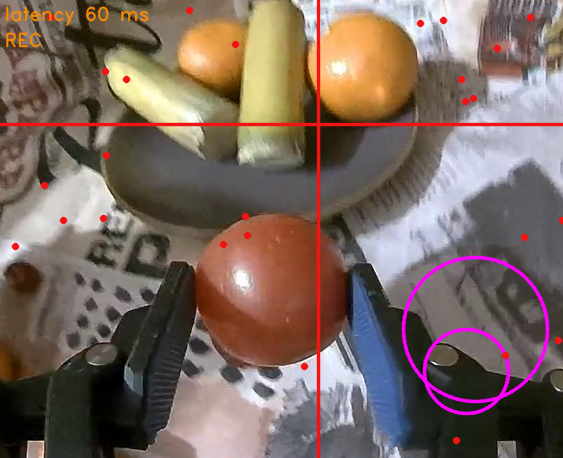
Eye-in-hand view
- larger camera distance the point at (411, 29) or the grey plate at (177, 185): The point at (411, 29)
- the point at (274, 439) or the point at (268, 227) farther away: The point at (274, 439)
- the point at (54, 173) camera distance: 0.284 m
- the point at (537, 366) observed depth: 0.147 m
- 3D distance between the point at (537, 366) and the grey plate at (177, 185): 0.208 m
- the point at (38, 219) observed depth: 0.260 m
